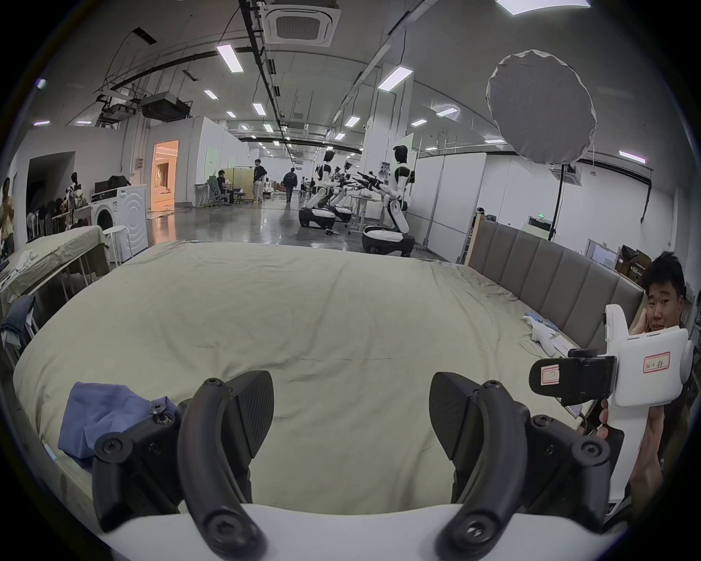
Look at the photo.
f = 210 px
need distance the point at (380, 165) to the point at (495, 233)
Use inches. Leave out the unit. 216.4
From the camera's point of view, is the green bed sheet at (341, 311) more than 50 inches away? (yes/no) No
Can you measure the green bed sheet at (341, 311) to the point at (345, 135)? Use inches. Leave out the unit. 337.3
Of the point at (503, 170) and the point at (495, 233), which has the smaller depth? point at (495, 233)
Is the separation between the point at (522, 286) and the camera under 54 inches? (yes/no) Yes
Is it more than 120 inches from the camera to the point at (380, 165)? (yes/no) Yes
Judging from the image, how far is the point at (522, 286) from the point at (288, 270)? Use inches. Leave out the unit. 45.3
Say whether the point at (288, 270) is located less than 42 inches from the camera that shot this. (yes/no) Yes
